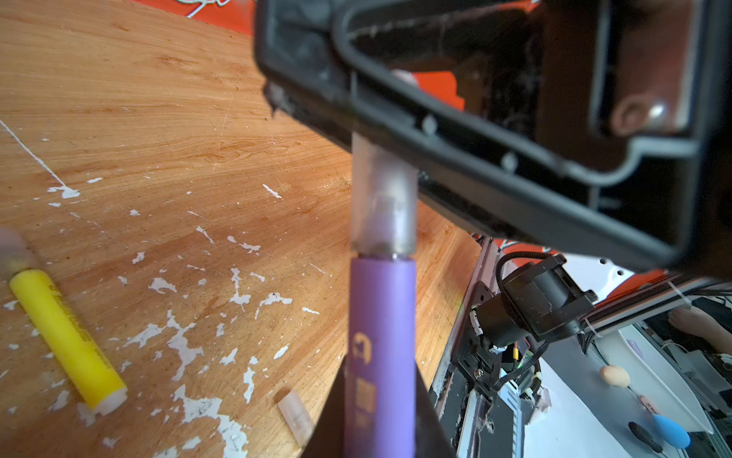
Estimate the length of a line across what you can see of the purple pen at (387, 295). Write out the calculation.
Actual span ≈ 1.3 cm
Edge pixels: (350, 295), (415, 296)
Apparent span = √((415 - 350)² + (296 - 295)²) = 65 px
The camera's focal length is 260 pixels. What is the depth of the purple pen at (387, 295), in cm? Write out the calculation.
Depth = focal length · actual span / apparent span = 260 · 1.3 / 65 = 5.2 cm
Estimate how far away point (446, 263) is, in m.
0.47
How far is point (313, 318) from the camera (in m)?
0.26
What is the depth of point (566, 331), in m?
0.30
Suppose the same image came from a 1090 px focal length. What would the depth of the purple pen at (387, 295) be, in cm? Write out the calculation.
Depth = focal length · actual span / apparent span = 1090 · 1.3 / 65 = 21.8 cm
